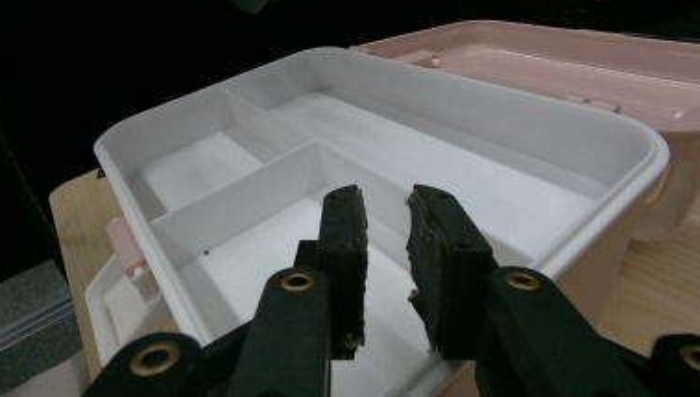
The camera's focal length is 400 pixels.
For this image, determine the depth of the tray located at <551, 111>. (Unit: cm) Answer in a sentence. The range from the camera to the tray located at <551, 111> is 16.0 cm.
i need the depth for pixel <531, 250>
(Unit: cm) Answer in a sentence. In this image, the depth of pixel <531, 250> is roughly 12.1 cm.
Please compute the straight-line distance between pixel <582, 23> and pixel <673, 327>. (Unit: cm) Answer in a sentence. Taking depth into account, pixel <582, 23> and pixel <673, 327> are 181.9 cm apart.
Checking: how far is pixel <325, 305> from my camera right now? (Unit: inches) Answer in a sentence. Pixel <325, 305> has a depth from the camera of 2.4 in.
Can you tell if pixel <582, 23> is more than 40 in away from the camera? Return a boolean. True
